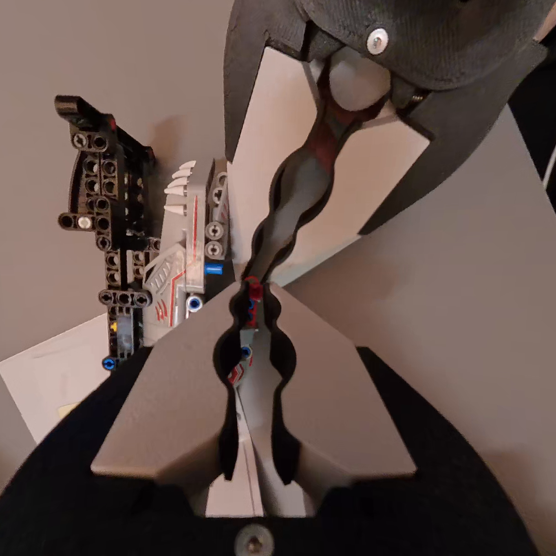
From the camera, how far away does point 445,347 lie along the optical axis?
207 millimetres

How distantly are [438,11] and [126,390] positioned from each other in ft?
0.436

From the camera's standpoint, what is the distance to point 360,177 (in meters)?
0.133

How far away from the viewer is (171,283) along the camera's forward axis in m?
0.146

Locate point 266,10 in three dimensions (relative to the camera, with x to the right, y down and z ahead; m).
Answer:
(-0.005, -0.083, 0.117)

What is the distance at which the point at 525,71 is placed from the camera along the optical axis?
0.364 feet

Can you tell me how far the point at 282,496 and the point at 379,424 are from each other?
0.569ft

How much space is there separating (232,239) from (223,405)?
0.328ft

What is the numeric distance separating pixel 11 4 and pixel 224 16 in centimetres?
12.9

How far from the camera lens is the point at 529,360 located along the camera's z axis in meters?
0.207

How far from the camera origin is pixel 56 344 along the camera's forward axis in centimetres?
20.4

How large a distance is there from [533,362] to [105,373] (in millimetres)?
271

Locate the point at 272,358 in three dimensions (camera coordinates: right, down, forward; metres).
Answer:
(-0.002, 0.029, 0.110)

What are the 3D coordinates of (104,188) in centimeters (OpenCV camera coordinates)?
(-7.8, -3.8, 14.7)

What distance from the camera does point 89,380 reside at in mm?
203

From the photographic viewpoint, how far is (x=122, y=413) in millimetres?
70

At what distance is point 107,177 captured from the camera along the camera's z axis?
0.148 metres
